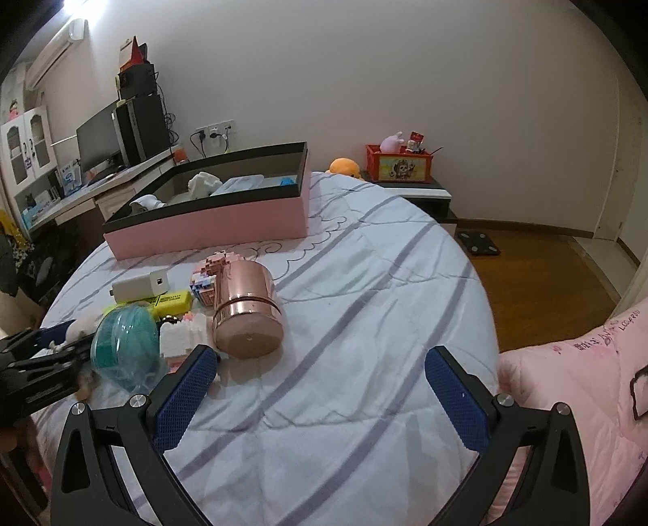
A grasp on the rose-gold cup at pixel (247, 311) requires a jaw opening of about 0.040 metres.
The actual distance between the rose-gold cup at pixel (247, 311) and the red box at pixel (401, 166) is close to 1.217 metres.
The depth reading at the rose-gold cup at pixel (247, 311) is 0.137 metres.
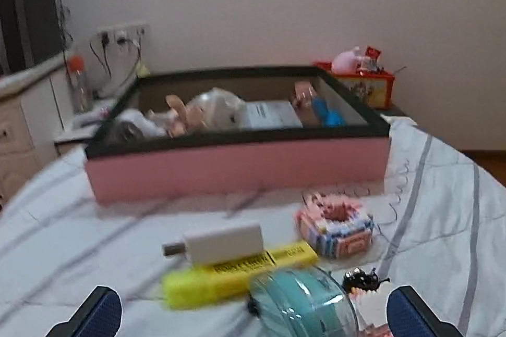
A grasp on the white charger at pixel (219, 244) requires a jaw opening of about 0.021 metres.
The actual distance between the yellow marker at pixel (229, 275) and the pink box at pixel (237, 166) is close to 0.108 metres.
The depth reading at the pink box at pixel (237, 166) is 0.272 metres.
